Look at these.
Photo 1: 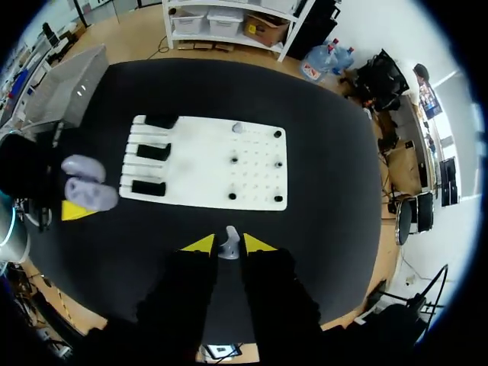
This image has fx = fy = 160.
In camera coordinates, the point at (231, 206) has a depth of 260 mm.
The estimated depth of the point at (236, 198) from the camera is 254 mm.
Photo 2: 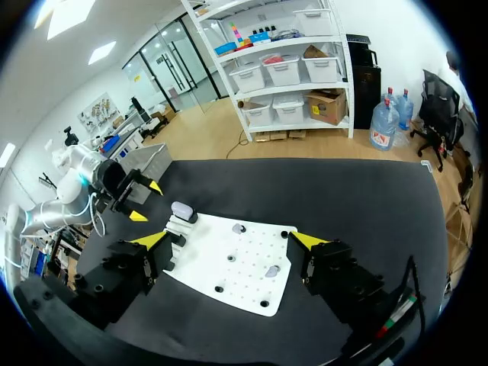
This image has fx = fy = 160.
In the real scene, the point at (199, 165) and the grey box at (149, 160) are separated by 178 mm, point to point.
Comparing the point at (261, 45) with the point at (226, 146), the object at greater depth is the point at (226, 146).
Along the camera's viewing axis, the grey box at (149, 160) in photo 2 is 490 mm out.
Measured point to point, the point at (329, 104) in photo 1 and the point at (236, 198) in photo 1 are 351 mm apart.
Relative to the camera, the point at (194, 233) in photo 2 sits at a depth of 324 mm.
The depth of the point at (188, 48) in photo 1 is 1138 mm.
